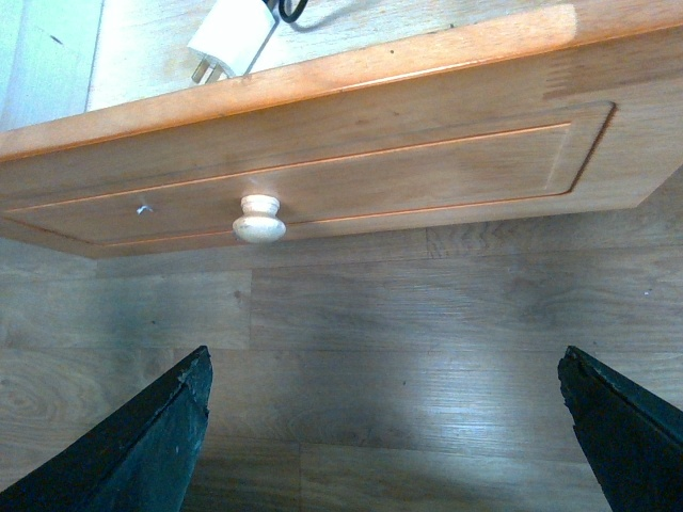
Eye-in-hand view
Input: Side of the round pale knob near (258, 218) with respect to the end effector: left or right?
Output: Easy: left.
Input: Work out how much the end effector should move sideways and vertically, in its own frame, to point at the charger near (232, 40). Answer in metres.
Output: Shift 0.081 m to the left and 0.057 m up.
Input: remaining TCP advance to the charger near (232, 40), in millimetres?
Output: Roughly 234 mm.
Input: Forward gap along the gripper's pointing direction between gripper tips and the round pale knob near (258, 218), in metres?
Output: That'd be 0.104 m.
